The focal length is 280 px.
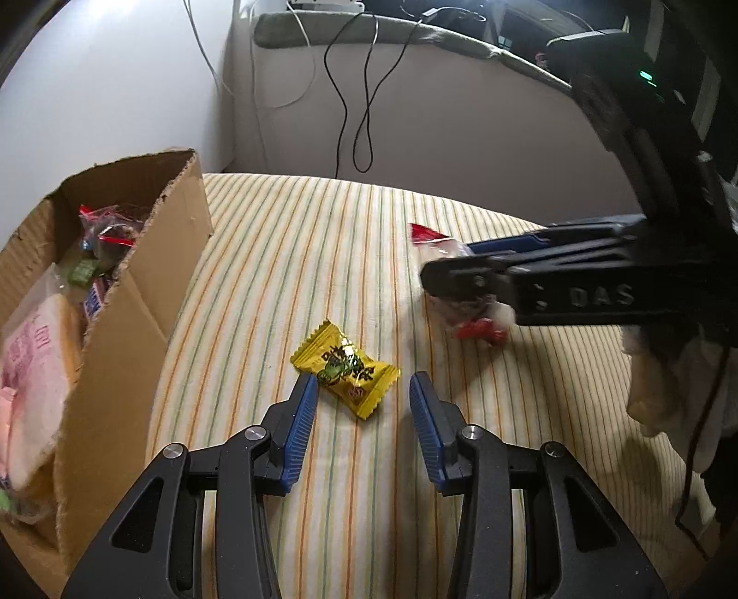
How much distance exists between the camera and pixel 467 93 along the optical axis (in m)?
0.377

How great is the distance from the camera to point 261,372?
0.415ft

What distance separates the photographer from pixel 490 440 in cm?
6.9

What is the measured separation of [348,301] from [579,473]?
13.7 cm

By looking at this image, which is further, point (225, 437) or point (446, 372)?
point (446, 372)

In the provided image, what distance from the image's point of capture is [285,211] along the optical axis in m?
0.201

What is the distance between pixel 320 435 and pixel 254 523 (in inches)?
2.78

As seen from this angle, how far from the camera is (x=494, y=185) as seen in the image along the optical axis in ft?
1.715

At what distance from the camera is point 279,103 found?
418mm

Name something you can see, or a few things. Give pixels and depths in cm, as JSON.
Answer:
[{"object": "yellow candy packet", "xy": [345, 369], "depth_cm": 12.6}, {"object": "cardboard box", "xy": [139, 295], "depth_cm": 8.9}]

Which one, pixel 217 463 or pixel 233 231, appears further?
pixel 233 231

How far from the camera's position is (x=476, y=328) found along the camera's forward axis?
13.5cm

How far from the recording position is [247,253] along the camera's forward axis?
17.0 centimetres

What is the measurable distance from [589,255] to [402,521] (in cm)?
12.1

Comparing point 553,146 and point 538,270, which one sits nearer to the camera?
point 538,270

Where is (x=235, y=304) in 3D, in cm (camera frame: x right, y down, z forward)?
(-7.1, -0.1, 14.6)

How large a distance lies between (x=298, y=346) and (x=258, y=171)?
21.04 inches

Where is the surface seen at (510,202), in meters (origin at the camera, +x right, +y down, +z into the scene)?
(0.329, -0.235, 0.548)
